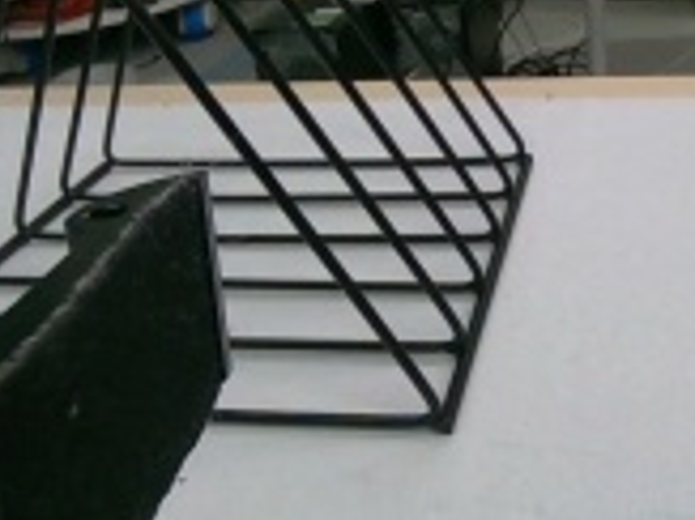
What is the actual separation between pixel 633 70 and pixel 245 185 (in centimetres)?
199.4

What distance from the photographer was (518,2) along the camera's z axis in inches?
108.09

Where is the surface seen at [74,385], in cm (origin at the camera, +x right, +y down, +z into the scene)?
(-2.1, 1.0, 7.8)

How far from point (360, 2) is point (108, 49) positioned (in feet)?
4.688

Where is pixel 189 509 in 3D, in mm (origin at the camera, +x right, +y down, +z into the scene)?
(-36, 60, 239)

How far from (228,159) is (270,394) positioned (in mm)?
173

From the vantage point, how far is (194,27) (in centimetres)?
293.3

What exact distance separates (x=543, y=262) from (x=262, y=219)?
115mm

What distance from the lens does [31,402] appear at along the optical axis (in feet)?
0.239

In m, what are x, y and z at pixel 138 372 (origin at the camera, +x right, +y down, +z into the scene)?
(-0.018, 0.010, 0.088)

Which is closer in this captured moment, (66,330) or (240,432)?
(66,330)

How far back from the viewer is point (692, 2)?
2.545m

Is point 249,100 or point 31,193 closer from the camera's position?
point 31,193

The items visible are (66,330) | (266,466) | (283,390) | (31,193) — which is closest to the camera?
(66,330)

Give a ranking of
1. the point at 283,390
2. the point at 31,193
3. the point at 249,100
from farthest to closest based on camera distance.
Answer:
the point at 249,100 → the point at 31,193 → the point at 283,390

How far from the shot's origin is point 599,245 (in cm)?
30.8

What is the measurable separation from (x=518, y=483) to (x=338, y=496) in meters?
0.043

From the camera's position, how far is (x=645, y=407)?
0.235m

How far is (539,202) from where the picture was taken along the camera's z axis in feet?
1.118

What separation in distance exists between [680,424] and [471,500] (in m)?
0.057

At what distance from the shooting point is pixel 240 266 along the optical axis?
13.32 inches

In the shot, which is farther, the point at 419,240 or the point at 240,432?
the point at 419,240

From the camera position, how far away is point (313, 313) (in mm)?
303
